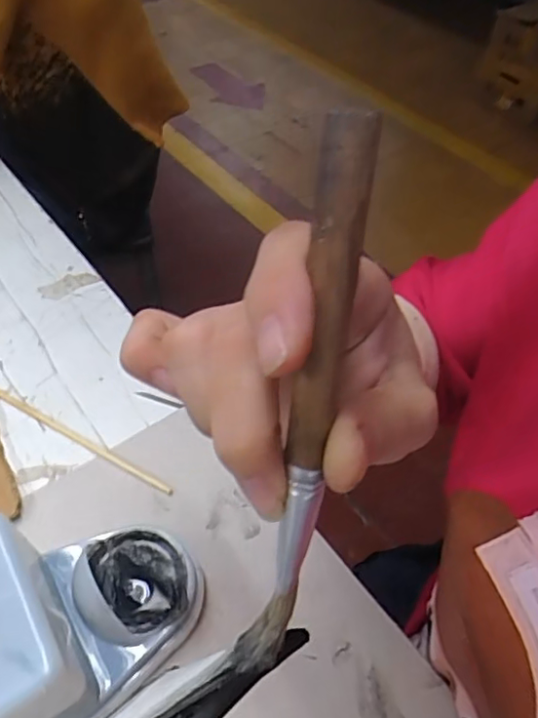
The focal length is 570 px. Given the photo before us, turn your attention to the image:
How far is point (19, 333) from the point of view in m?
0.515

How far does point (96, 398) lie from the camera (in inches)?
18.47

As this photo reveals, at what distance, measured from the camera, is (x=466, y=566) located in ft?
0.913

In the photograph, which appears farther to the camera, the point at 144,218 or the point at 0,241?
the point at 144,218

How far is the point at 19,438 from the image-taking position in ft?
1.452

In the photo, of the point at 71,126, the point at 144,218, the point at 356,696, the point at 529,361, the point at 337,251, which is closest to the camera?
the point at 337,251

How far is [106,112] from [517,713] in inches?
32.57

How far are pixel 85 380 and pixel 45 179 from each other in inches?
19.59

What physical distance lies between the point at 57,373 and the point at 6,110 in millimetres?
475

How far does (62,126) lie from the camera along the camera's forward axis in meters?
0.800

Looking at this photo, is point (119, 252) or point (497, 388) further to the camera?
point (119, 252)

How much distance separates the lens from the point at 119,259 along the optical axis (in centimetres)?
102.2

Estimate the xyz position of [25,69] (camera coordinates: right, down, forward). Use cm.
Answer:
(-30.8, -36.6, 72.9)

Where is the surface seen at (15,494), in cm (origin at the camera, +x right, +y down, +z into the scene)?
(-18.0, 9.6, 40.9)

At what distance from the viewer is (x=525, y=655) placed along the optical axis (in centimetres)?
24.5

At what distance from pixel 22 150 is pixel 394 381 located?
79.4 centimetres

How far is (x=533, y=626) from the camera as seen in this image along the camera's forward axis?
247 millimetres

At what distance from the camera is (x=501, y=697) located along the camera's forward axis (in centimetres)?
24.6

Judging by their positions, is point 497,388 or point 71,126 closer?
point 497,388

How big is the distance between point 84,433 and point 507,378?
1.020ft

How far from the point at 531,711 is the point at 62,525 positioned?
0.307 metres

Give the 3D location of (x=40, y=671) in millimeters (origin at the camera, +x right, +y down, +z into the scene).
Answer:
(-101, 138, 254)

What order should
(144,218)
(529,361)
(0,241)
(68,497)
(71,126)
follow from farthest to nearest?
(144,218)
(71,126)
(0,241)
(68,497)
(529,361)
